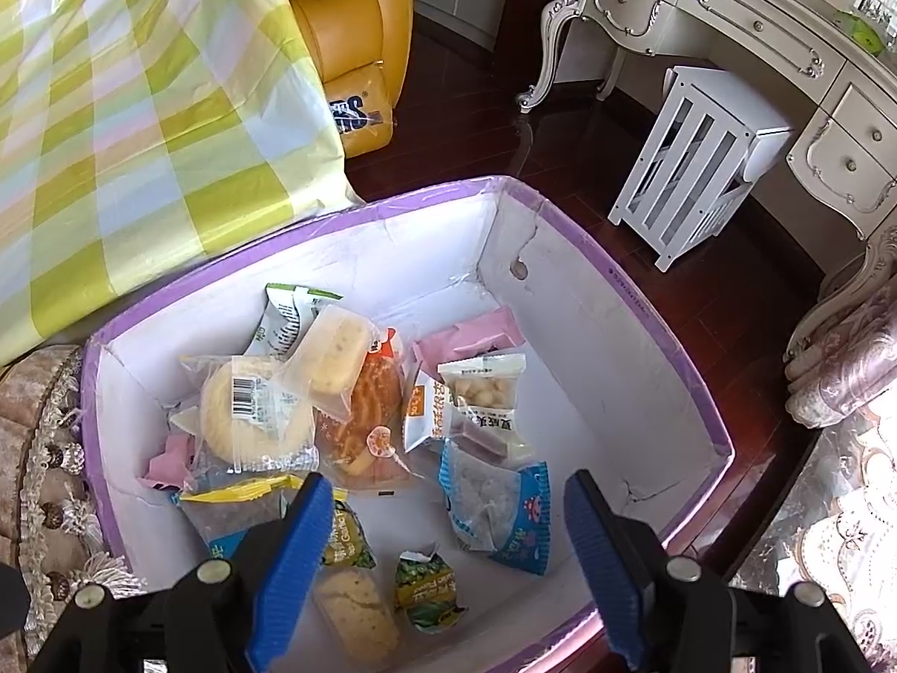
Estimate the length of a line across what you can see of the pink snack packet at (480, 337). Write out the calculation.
Physical span ≈ 8.2 cm
Edge pixels: (418, 360), (517, 324)
Span in the image = √((517 - 418)² + (360 - 324)²) = 105 px
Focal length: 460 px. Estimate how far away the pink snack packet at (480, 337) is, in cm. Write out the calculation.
Distance from the camera = focal length × physical span / span in the image = 460 × 8.2 / 105 = 35.9 cm
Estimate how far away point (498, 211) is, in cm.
32.4
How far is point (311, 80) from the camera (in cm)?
24.3
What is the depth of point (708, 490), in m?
0.205
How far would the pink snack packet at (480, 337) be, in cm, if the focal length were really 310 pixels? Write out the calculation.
Distance from the camera = focal length × physical span / span in the image = 310 × 8.2 / 105 = 24.2 cm
